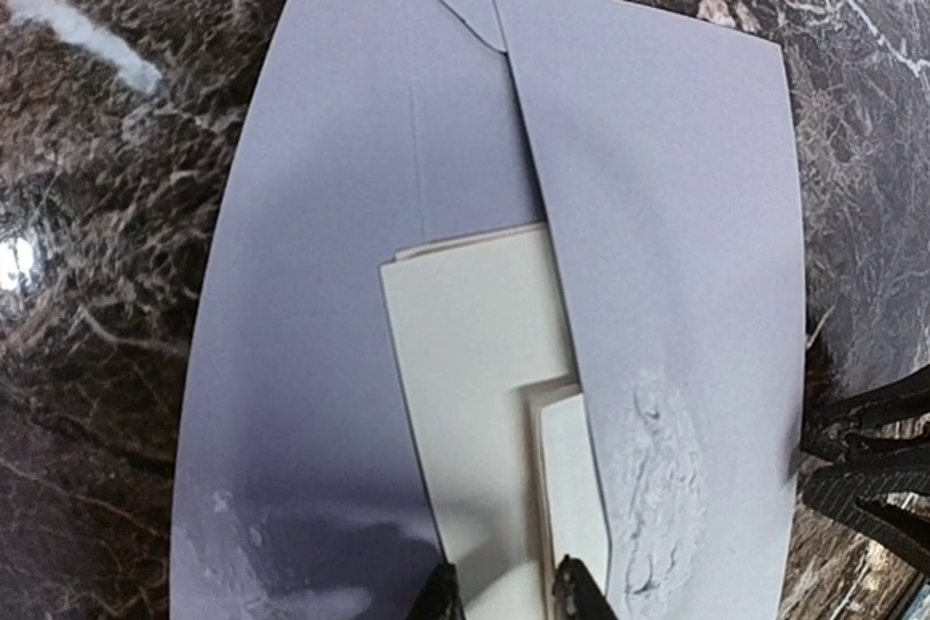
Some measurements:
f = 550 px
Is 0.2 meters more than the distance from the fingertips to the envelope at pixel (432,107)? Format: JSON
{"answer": true}
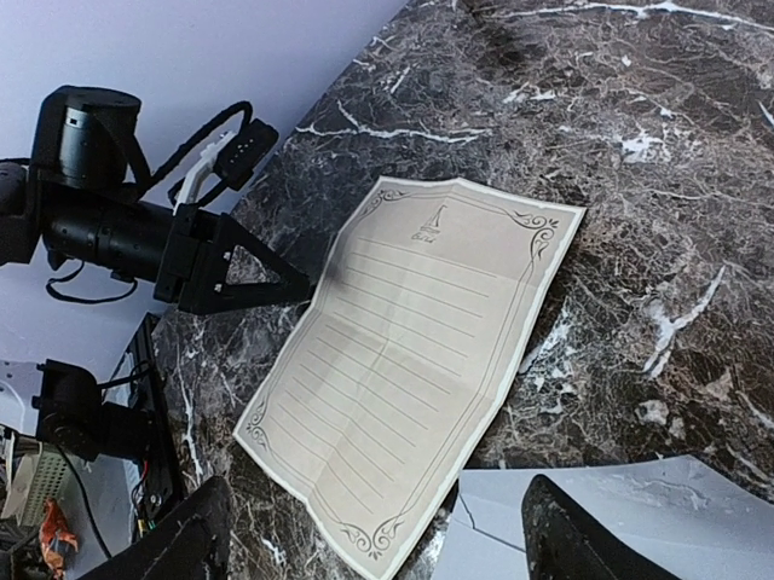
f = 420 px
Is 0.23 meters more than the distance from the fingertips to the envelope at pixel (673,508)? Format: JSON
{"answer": true}
